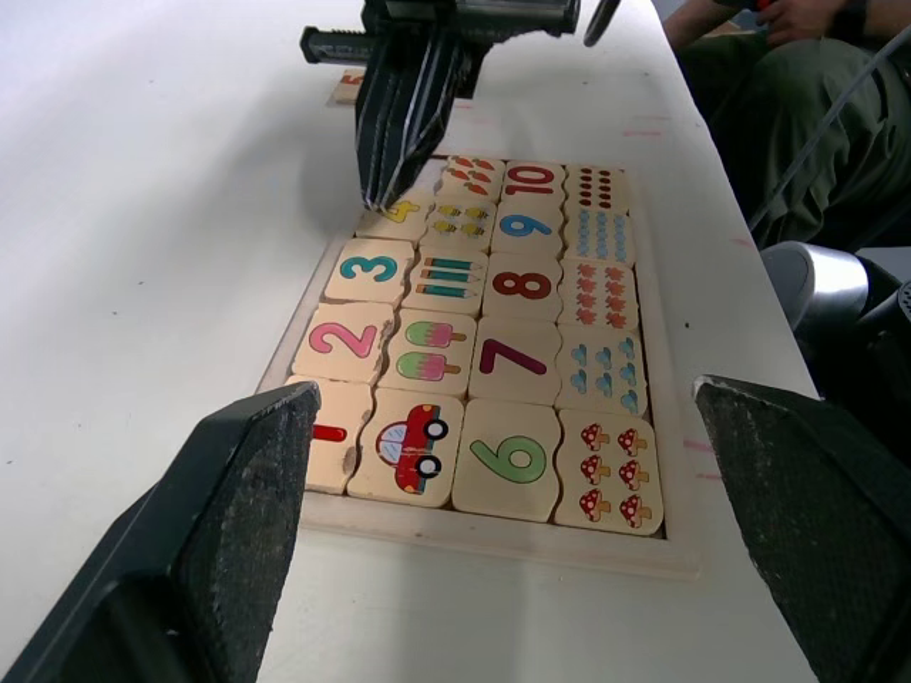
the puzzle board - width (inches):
5
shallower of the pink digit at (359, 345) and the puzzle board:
puzzle board
